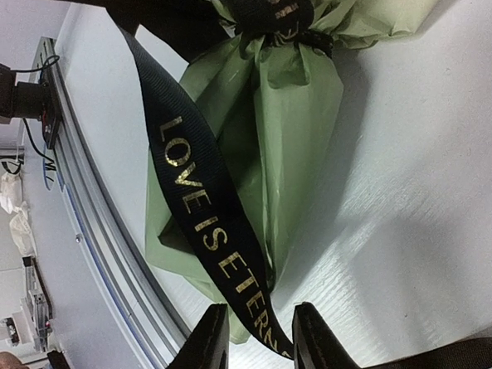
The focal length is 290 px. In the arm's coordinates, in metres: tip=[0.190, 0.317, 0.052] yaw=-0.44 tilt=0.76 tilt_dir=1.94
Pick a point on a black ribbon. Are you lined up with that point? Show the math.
Black ribbon: pixel (199, 213)
Spot straight below the gripper: (325, 271)
Error right in the image ≈ -0.016 m
Error up in the image ≈ 0.038 m
Image right, in the arm's axes = (cos(yaw), sin(yaw)) = (cos(-0.44), sin(-0.44)) = (0.905, -0.426)
Image up, in the arm's axes = (-sin(yaw), cos(yaw)) = (0.426, 0.905)
Move = error right * image right + error up * image up = -0.016 * (0.905, -0.426) + 0.038 * (0.426, 0.905) = (0.002, 0.041) m
New position = tip + move = (0.190, 0.317) + (0.002, 0.041) = (0.192, 0.358) m
Length of the move = sqrt(0.002^2 + 0.041^2) = 0.041 m
Lined up (within 0.02 m)? 0.041 >= 0.02, so no
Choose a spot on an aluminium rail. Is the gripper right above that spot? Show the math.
Aluminium rail: pixel (91, 221)
Spot straight below the gripper: (325, 271)
Error right in the image ≈ -0.264 m
Error up in the image ≈ 0.003 m
Image right, in the arm's axes = (cos(yaw), sin(yaw)) = (cos(-0.44), sin(-0.44)) = (0.905, -0.426)
Image up, in the arm's axes = (-sin(yaw), cos(yaw)) = (0.426, 0.905)
Move = error right * image right + error up * image up = -0.264 * (0.905, -0.426) + 0.003 * (0.426, 0.905) = (-0.238, 0.115) m
New position = tip + move = (0.190, 0.317) + (-0.238, 0.115) = (-0.048, 0.432) m
Length of the move = sqrt((-0.238)^2 + 0.115^2) = 0.264 m
Lined up (within 0.02 m)? 0.264 >= 0.02, so no
